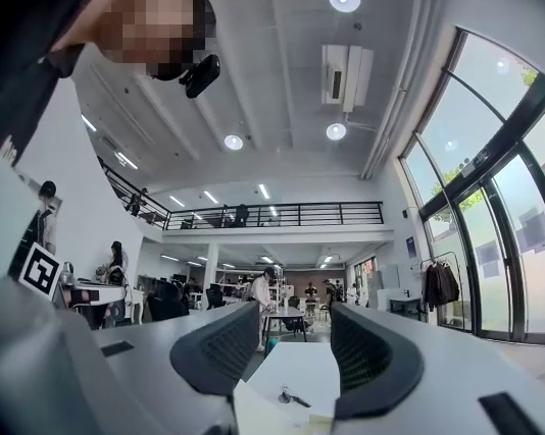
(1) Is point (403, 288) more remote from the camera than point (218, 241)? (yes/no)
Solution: No.
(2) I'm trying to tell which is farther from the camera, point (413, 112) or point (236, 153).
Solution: Point (236, 153).
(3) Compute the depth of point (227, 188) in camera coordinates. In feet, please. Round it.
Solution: Around 24 feet.
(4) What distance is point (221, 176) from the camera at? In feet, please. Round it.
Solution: Around 20 feet.
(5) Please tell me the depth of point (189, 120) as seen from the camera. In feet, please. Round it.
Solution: Around 16 feet.
